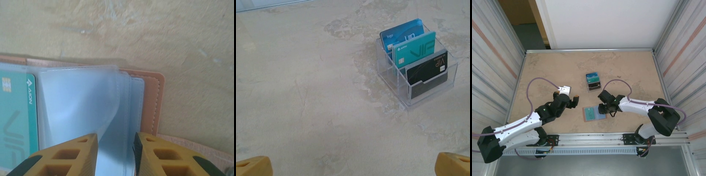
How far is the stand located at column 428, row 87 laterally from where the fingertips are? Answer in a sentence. That's 0.132m to the right.
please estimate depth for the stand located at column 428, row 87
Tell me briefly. Depth: 0.282m.
